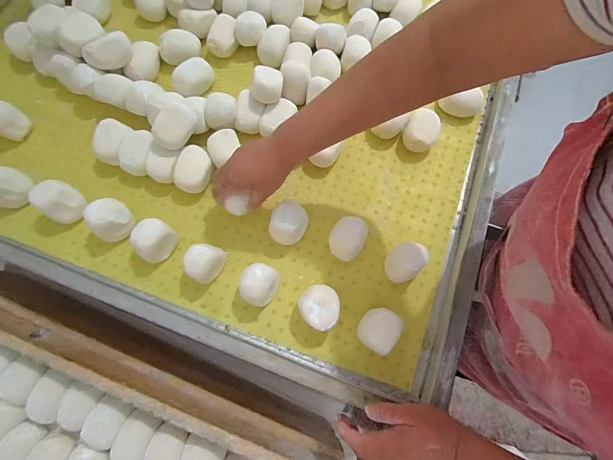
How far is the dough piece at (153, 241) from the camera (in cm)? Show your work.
Opposite edges: (134, 226), (171, 254)
Actual size ≈ 7.0 cm
Size in the image = √((171 − 134)² + (254 − 226)²) = 46 px
Focal length ≈ 310 px
Distance from the camera = focal length × actual size ÷ size in the image = 310 × 7.0 ÷ 46 = 47.2 cm
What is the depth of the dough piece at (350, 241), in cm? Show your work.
Opposite edges: (348, 215), (348, 261)
Actual size ≈ 7.0 cm
Size in the image = 261 − 215 = 46 px
Distance from the camera = focal length × actual size ÷ size in the image = 310 × 7.0 ÷ 46 = 47.2 cm
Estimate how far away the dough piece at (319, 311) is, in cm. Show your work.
Opposite edges: (319, 284), (319, 331)
Actual size ≈ 6.8 cm
Size in the image = 331 − 284 = 47 px
Distance from the camera = focal length × actual size ÷ size in the image = 310 × 6.8 ÷ 47 = 44.9 cm
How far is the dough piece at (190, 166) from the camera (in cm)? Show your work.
Opposite edges: (192, 144), (192, 193)
Actual size ≈ 8.0 cm
Size in the image = 193 − 144 = 49 px
Distance from the camera = focal length × actual size ÷ size in the image = 310 × 8.0 ÷ 49 = 50.6 cm
